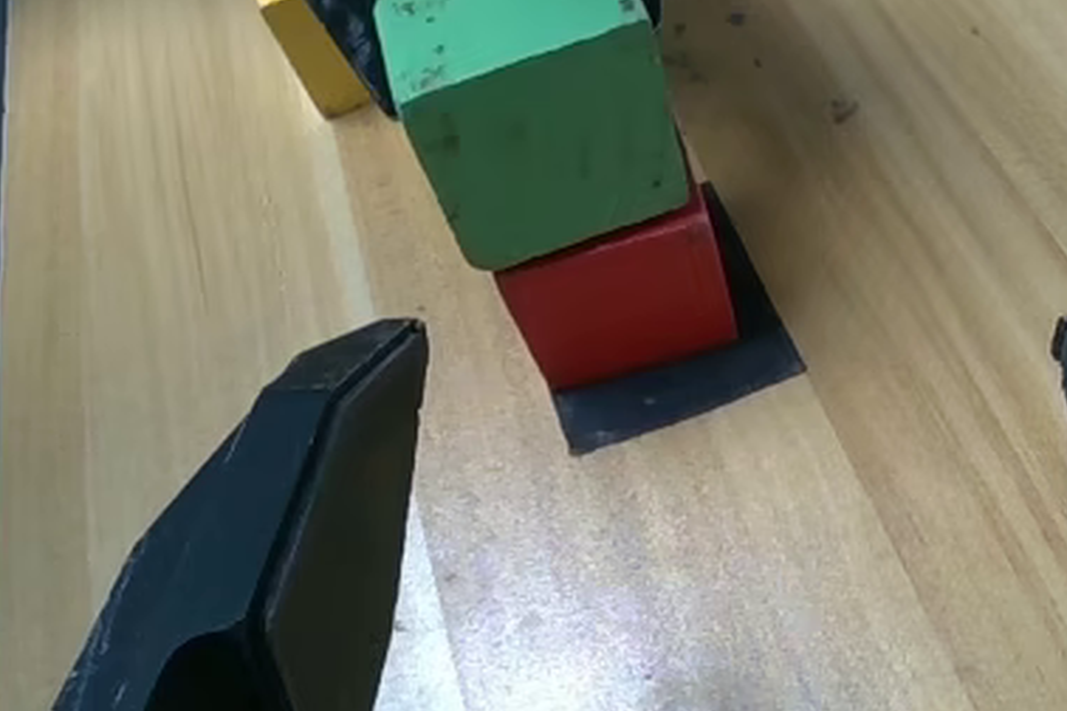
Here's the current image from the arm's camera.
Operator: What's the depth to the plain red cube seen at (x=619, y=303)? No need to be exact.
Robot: around 0.21 metres
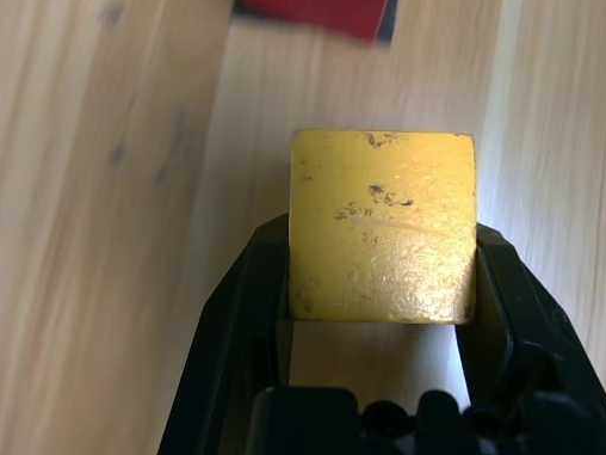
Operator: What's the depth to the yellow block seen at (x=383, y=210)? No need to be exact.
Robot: around 0.10 metres
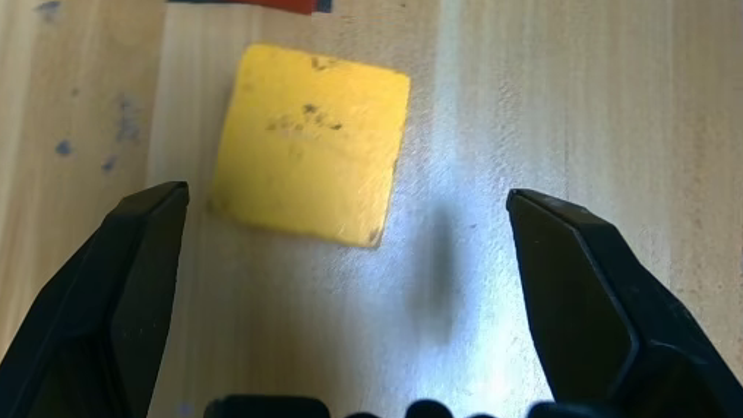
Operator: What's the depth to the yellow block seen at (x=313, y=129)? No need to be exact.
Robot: around 0.13 metres
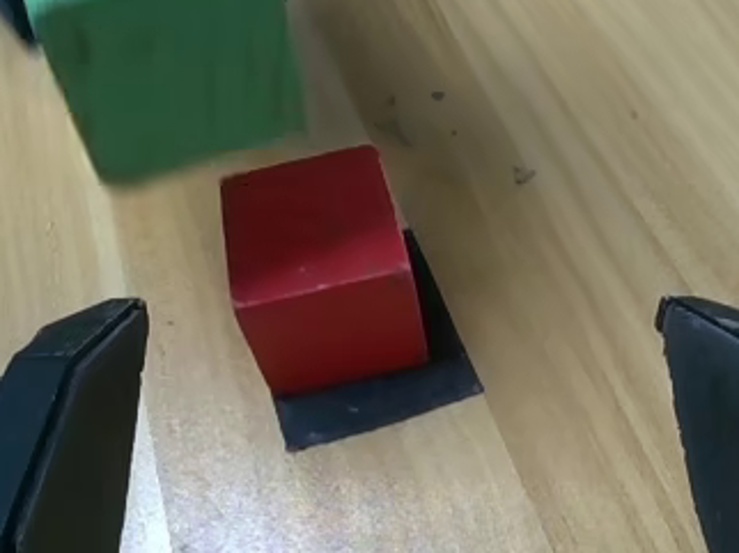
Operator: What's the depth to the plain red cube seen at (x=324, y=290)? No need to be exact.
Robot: around 0.20 metres
